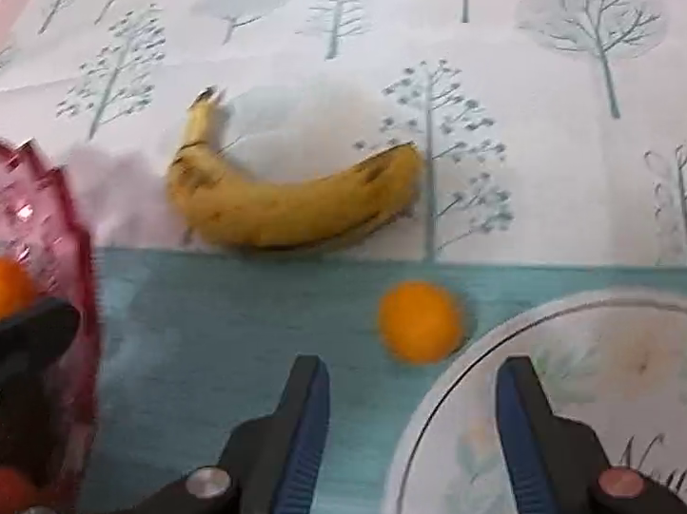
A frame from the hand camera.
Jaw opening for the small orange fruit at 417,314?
~3.5cm
